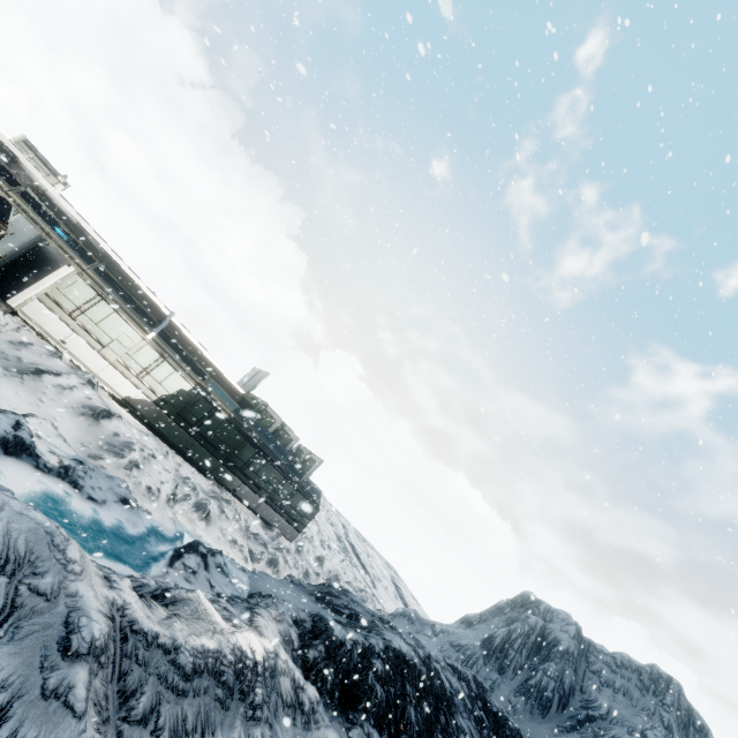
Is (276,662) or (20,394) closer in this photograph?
(276,662)

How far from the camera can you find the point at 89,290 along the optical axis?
15867mm

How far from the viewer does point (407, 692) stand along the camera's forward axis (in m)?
11.6

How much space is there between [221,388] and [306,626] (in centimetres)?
1301

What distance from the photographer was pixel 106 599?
15.0 ft

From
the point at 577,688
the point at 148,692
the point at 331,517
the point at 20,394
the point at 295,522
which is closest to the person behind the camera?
the point at 148,692

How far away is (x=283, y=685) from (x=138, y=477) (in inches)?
348

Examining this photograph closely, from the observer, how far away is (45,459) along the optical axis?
9.12 m

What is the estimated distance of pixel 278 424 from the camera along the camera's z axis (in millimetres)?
23516

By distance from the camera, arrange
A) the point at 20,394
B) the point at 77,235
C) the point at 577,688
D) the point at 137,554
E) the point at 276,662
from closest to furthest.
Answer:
1. the point at 276,662
2. the point at 137,554
3. the point at 20,394
4. the point at 77,235
5. the point at 577,688

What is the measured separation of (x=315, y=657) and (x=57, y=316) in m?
16.2

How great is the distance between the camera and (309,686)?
7984mm

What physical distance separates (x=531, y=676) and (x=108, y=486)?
28.9 metres

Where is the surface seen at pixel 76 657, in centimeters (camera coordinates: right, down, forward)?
(-285, 282, 360)

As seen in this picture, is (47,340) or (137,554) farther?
(47,340)

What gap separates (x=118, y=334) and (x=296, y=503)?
44.2 feet

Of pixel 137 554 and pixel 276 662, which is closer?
pixel 276 662

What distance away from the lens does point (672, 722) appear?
23531 millimetres

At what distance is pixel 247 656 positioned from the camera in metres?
5.79

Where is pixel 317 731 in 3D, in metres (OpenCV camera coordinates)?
(-1.02, 7.18, 7.30)

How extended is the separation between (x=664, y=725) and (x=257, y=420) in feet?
104

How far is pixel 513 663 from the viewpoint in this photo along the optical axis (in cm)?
2562

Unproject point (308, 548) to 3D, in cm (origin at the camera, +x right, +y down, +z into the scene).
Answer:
(-420, 1244, 2559)
